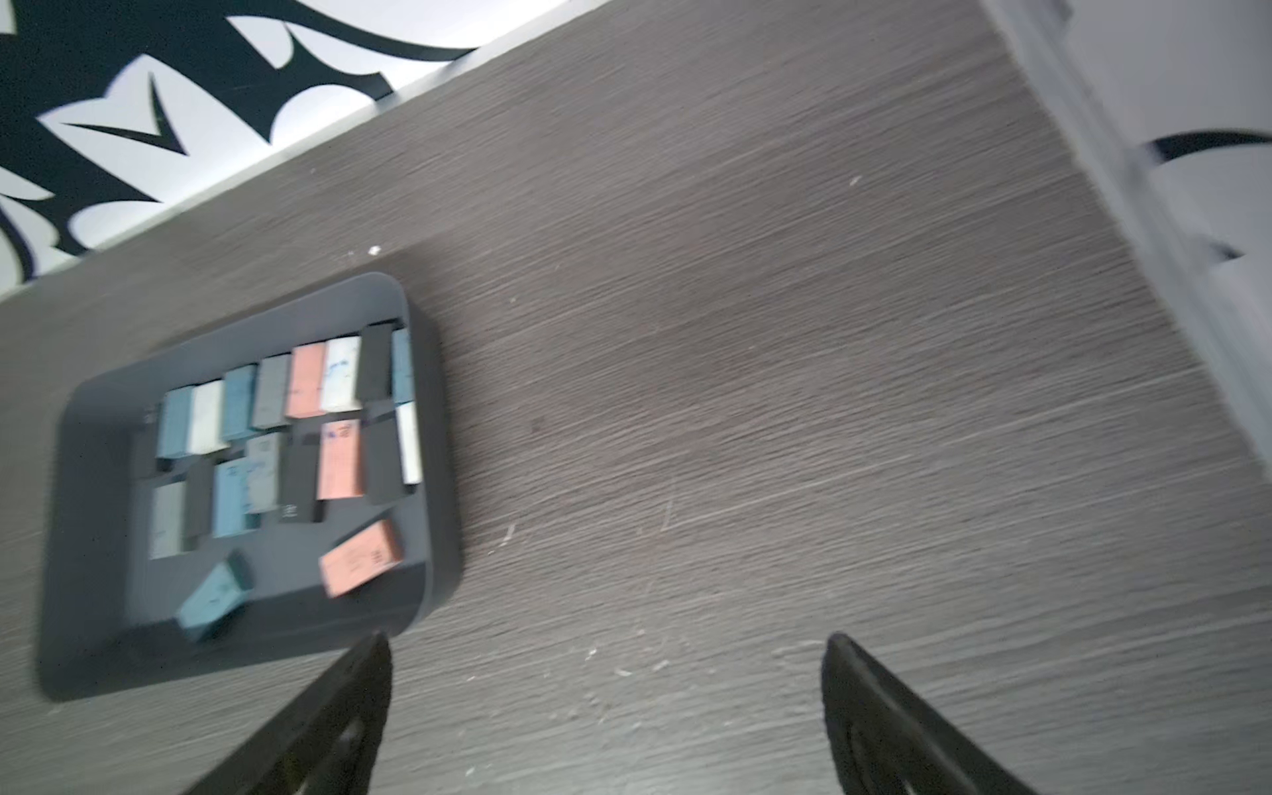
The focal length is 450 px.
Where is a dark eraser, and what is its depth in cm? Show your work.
Location: (377, 335)
Endpoints: (372, 400), (376, 324)
Size in pixels = √((376 − 372)² + (400 − 324)²) = 76 px
True size ≈ 4.7 cm
Distance from the camera = focal length × true size ÷ size in pixels = 450 × 4.7 ÷ 76 = 27.8 cm
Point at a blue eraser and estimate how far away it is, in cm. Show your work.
Location: (240, 379)
Endpoints: (236, 438), (240, 367)
Size in pixels = √((240 − 236)² + (438 − 367)²) = 71 px
True size ≈ 4.7 cm
Distance from the camera = focal length × true size ÷ size in pixels = 450 × 4.7 ÷ 71 = 29.8 cm
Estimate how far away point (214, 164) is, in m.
0.383
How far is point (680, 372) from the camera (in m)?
0.252
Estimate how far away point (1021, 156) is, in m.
0.238
